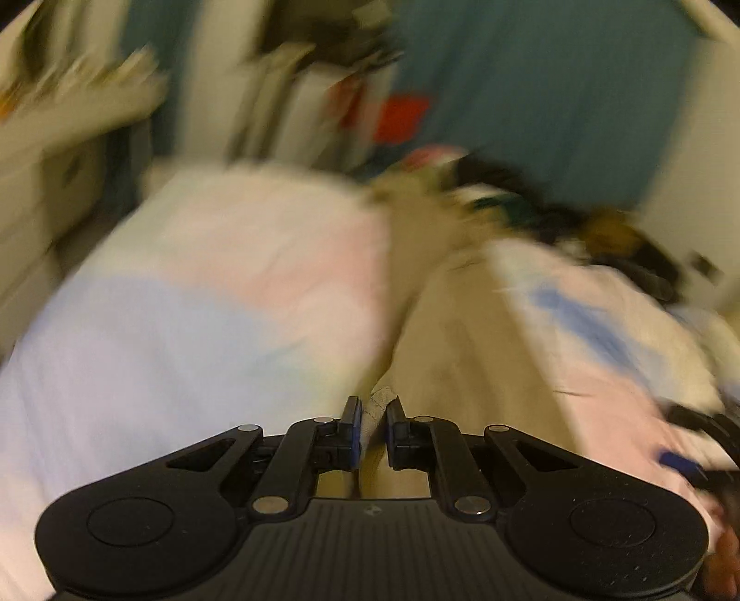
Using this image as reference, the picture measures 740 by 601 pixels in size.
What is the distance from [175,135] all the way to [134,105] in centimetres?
38.7

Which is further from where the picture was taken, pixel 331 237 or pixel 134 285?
pixel 331 237

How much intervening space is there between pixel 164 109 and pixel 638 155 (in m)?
2.524

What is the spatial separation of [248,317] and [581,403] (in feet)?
1.427

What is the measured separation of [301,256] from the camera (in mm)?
441

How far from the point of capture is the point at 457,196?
122.6 centimetres

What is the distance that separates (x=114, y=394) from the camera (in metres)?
0.221

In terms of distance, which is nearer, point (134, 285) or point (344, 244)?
point (134, 285)

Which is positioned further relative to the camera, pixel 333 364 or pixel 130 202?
pixel 130 202

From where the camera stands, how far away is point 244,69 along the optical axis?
3.955ft

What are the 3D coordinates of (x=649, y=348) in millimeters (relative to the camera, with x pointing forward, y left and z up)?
(614, -630, -58)

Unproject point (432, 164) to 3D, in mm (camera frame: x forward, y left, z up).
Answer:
(1265, -223, 631)

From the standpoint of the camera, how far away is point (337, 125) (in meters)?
1.040

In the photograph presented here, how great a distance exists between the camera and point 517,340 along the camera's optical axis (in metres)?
0.447

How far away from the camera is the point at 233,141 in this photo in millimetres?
1199

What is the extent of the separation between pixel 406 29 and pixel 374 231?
1.236 metres

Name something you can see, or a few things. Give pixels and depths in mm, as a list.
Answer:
- long beige trousers (463,333): 409 mm

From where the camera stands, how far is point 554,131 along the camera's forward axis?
1.361 meters
